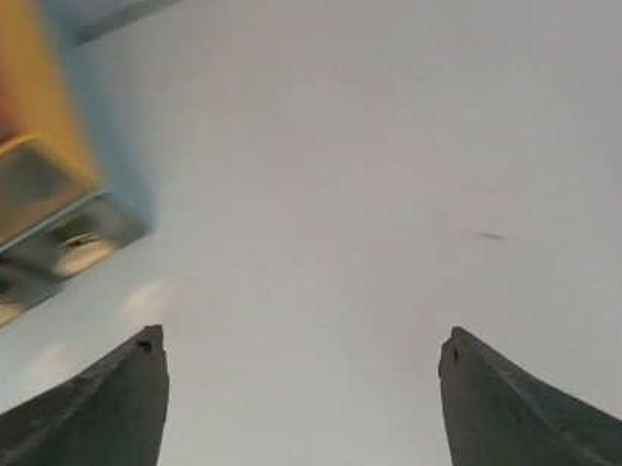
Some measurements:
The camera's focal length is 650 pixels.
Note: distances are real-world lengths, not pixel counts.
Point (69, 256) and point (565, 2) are 389 mm apart.
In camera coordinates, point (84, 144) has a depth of 415 mm.
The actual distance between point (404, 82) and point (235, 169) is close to 138 mm.
